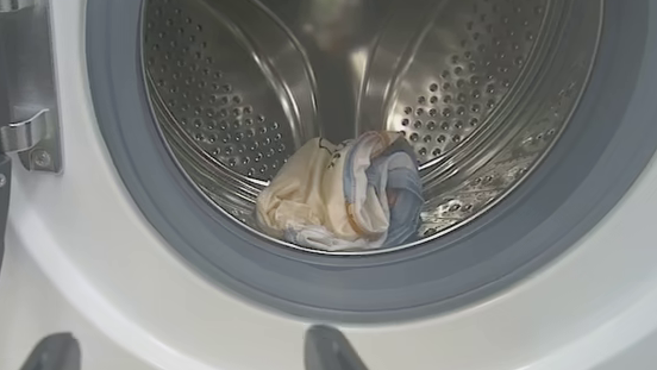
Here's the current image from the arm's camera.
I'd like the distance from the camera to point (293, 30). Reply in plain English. It's about 69cm away.
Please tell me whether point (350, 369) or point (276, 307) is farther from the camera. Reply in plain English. Point (276, 307) is more distant.
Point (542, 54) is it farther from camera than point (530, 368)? yes
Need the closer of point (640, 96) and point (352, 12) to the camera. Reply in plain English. Point (640, 96) is nearer.
